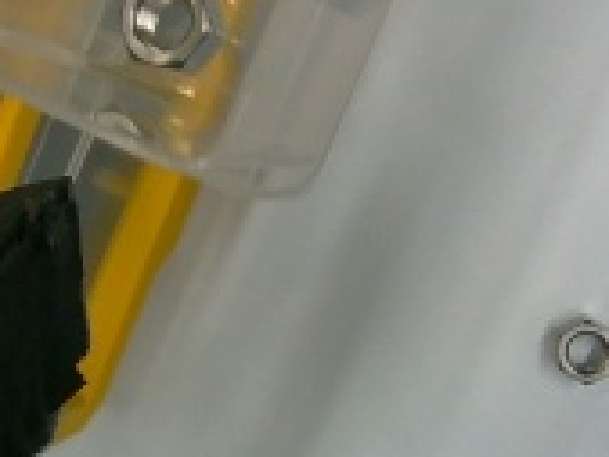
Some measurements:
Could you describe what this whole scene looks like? A clear plastic container with a metal hex nut in it sits at the upper left, over something with a bright yellow frame. Another metal nut lies on a pale grey surface at the right edge. A dark, rough-edged black object pokes in from the left.
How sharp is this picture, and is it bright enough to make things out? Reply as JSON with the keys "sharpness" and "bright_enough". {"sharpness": "somewhat blurry", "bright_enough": true}
Estimate the distance from the camera to point (109,282). 30.1 cm
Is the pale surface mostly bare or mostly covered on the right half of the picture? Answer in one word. Bare
